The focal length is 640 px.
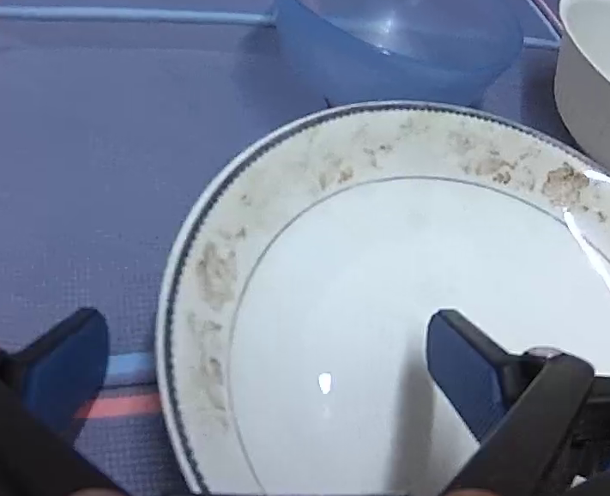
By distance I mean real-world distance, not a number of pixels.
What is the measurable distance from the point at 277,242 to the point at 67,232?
0.06 m

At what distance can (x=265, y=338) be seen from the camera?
15.4 centimetres

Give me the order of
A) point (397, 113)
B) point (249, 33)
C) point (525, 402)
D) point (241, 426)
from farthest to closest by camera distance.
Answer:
point (249, 33)
point (397, 113)
point (241, 426)
point (525, 402)

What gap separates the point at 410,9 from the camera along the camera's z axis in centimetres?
26.5

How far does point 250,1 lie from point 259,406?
0.631 feet

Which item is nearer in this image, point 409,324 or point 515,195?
point 409,324

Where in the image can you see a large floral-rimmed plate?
[449, 299]

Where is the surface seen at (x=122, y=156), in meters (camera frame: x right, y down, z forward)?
(-0.058, -0.028, 0.197)

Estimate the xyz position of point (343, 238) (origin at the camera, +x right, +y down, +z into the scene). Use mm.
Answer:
(11, -2, 177)

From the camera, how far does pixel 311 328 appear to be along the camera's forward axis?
0.528ft

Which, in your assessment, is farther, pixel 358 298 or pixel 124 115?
pixel 124 115

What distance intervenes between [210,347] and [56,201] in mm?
74

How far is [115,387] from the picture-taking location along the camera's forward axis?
150 millimetres

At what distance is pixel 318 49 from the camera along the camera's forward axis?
0.21m

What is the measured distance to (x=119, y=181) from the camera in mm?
191

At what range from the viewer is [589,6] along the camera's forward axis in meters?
0.26

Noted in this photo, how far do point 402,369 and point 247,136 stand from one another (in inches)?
3.92

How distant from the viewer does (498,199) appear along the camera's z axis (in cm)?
19.8
